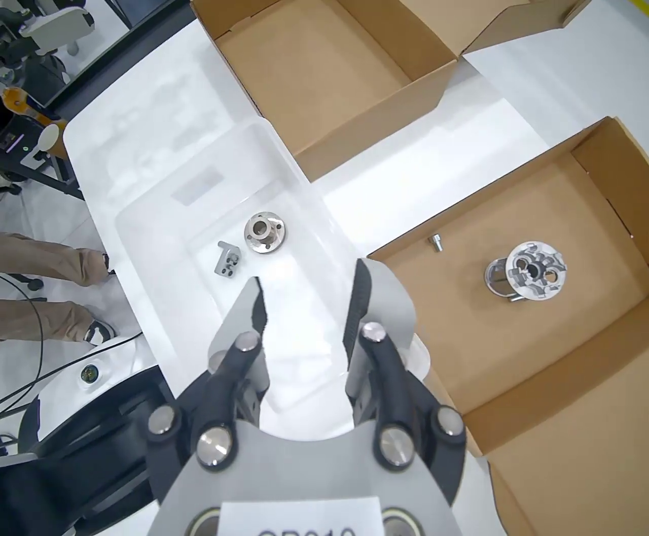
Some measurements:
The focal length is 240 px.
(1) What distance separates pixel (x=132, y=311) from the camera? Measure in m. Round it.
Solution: 0.96 meters
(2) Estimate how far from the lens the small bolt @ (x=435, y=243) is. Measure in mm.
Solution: 297 millimeters
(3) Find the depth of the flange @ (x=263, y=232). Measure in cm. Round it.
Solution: 33 centimeters
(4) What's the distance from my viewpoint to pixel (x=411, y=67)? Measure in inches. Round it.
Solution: 12 inches
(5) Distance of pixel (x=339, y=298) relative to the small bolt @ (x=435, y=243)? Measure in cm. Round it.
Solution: 14 centimeters
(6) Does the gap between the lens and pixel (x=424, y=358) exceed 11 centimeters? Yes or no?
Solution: yes
